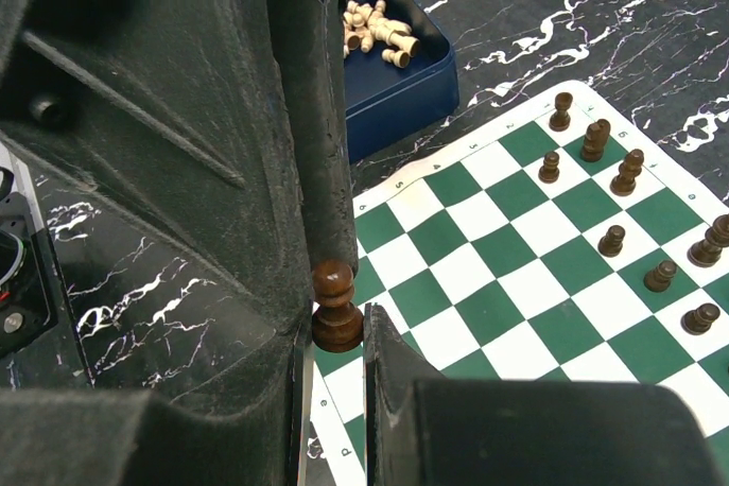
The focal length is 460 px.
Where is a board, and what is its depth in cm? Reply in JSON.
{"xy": [507, 301], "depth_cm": 33.2}
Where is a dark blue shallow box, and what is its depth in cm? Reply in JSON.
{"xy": [401, 100], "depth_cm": 38.7}
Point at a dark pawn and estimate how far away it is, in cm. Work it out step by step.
Position in the image: (698, 318)
Edge pixels: (683, 328), (719, 310)
Size in pixels = √((719 − 683)² + (328 − 310)²) = 40 px
Real size ≈ 2.5 cm
Distance = focal length × real size / size in pixels = 460 × 2.5 / 40 = 28.8 cm
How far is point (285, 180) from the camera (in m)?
0.10
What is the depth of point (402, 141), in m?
0.42
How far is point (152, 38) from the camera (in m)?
0.10
